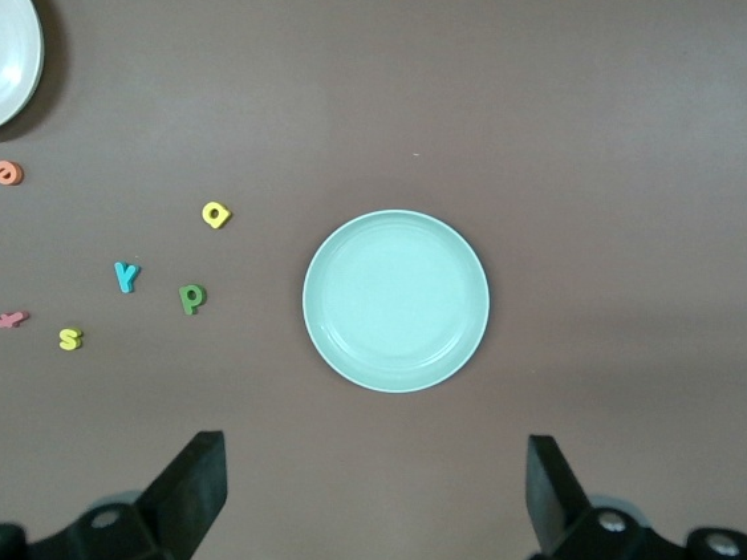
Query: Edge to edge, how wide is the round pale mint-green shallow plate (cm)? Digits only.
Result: 19.9
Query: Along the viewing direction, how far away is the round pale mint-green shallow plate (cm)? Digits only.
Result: 56.7
